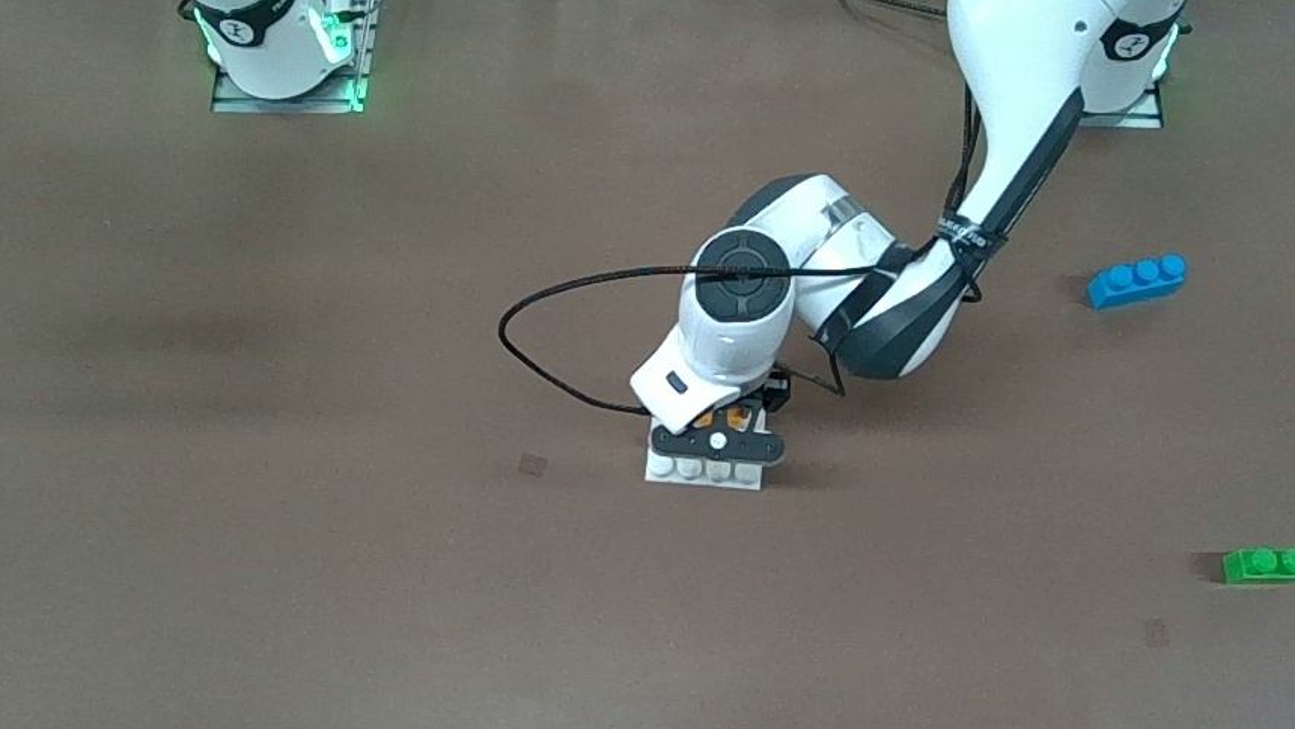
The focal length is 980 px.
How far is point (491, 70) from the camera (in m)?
1.28
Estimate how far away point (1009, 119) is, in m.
0.68
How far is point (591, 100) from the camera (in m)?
1.26
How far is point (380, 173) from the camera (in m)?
1.24
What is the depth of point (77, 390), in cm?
114.4
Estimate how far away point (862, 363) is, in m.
0.76
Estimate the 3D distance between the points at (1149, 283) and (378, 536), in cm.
92.5
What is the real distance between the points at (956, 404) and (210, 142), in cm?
98.8
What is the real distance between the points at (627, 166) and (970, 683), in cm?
73.2
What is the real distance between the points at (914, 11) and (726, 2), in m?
0.25
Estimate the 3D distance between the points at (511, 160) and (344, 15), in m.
0.31
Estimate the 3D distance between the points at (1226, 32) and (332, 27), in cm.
118.2
